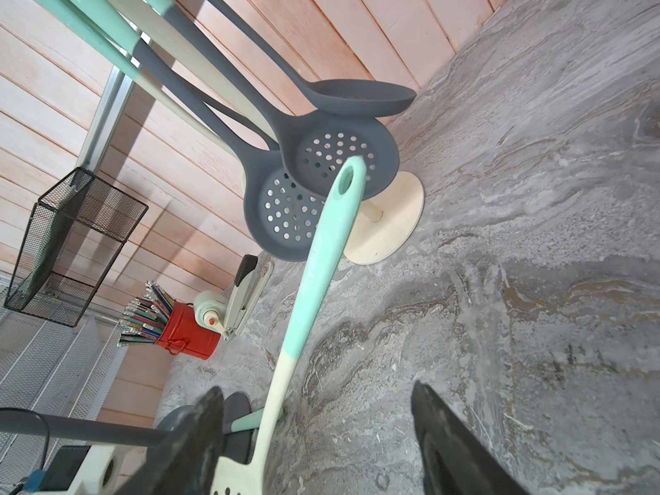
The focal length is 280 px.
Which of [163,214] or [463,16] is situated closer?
[463,16]

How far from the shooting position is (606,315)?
0.600 ft

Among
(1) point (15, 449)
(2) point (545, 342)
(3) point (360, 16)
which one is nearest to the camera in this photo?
(2) point (545, 342)

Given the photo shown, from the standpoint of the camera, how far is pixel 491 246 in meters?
0.260

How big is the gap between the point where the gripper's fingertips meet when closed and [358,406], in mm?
219

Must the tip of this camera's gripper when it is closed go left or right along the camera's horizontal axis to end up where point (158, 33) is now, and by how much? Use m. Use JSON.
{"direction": "left", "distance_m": 0.128}

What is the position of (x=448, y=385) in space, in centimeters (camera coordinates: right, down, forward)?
(9.7, 10.6, 23.2)

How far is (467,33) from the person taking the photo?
0.455m

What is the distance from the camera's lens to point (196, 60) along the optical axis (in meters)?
0.221

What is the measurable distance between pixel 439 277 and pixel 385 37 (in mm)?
381

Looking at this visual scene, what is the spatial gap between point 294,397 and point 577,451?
285 mm

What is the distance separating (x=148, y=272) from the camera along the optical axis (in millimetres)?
739

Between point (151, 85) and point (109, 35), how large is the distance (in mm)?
37

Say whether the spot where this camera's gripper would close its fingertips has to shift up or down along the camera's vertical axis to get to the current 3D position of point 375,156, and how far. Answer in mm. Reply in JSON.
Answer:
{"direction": "up", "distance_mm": 128}

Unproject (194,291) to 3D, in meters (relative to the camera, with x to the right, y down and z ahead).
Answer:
(-0.394, 0.119, 0.790)

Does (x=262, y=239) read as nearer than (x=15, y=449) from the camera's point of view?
Yes

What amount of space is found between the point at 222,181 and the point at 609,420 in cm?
62.1

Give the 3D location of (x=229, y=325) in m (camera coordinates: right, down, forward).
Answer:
(-0.205, 0.146, 0.553)

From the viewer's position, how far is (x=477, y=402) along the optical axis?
0.697ft

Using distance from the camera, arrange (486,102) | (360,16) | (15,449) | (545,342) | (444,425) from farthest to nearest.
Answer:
1. (15,449)
2. (360,16)
3. (486,102)
4. (545,342)
5. (444,425)

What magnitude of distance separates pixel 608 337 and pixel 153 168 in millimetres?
695

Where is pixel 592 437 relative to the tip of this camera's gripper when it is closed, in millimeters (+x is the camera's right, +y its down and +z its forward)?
(153, 52, 69)

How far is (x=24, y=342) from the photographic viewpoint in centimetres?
61.4

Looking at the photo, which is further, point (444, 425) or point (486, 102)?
point (486, 102)

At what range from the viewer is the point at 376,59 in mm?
463

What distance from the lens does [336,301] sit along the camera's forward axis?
15.27 inches

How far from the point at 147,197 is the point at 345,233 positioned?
637 mm
